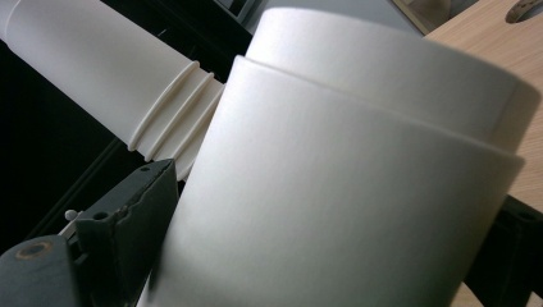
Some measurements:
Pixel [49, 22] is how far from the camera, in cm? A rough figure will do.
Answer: 18 centimeters
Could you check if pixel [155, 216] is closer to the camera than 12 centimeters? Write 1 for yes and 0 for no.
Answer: 1
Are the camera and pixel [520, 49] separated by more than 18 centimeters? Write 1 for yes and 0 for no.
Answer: 1
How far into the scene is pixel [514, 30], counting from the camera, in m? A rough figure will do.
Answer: 0.30 meters
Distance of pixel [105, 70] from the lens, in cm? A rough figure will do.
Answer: 19 centimeters
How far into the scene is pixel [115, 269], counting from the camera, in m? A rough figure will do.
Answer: 0.06 meters
